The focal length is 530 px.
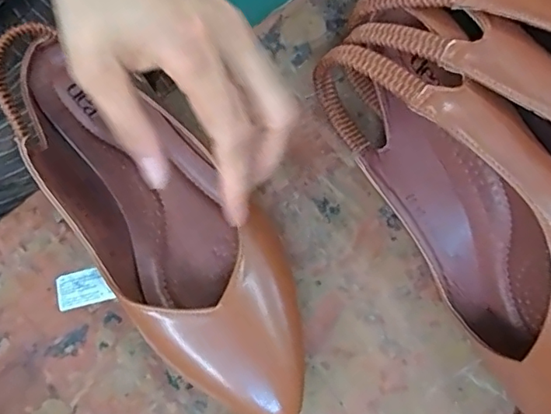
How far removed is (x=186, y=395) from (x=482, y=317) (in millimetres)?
167

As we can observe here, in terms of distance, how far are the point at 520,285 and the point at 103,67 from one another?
0.743ft

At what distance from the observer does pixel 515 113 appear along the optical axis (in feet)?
0.794

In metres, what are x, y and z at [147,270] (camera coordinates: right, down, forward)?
(-0.072, 0.035, 0.301)

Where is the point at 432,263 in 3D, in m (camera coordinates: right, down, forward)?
(0.087, 0.031, 0.297)

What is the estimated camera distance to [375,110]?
31.6cm

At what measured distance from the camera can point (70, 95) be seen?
0.327 m

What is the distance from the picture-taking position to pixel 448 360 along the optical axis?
291 mm

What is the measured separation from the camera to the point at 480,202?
28.1 centimetres

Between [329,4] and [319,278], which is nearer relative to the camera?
[319,278]

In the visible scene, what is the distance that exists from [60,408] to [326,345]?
14.9cm

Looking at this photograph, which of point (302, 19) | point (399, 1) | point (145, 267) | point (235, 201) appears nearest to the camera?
point (235, 201)

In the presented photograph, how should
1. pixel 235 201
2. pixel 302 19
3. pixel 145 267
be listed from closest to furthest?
pixel 235 201 < pixel 145 267 < pixel 302 19

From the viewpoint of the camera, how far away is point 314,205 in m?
0.321

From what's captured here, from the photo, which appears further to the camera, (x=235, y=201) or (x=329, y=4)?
(x=329, y=4)

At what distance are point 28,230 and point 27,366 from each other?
0.078m

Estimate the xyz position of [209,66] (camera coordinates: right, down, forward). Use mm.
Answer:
(-26, -56, 211)

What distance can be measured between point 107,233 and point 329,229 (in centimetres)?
12.6

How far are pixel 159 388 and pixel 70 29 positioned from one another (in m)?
0.188

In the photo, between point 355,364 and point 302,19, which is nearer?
point 355,364

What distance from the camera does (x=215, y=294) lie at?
0.964ft

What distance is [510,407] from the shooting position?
0.923 ft

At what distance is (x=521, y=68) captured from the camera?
0.244 m
